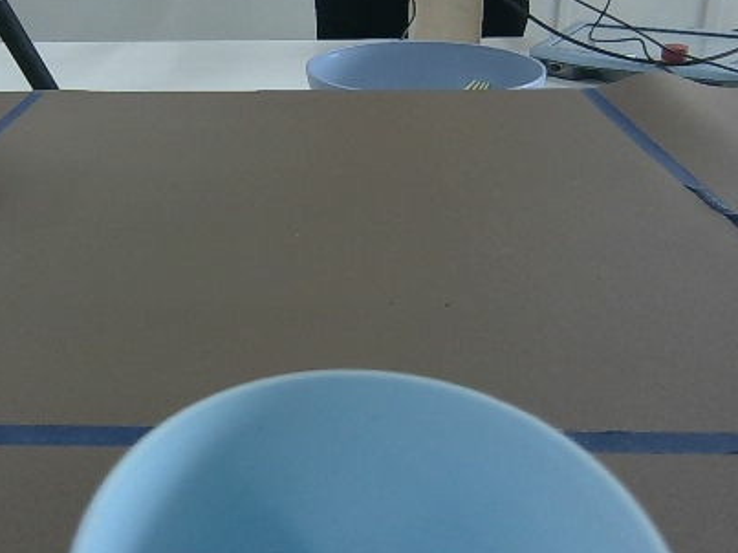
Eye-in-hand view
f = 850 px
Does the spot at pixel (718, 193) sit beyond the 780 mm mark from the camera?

No.

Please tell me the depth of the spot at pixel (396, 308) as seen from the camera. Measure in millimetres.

333 mm.

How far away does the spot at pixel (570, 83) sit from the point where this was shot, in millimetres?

1039 mm.

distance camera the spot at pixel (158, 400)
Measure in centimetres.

27.6 cm.

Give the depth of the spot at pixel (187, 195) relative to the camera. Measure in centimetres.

43.3 cm.

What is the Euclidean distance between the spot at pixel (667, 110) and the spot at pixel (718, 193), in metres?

0.142 m.

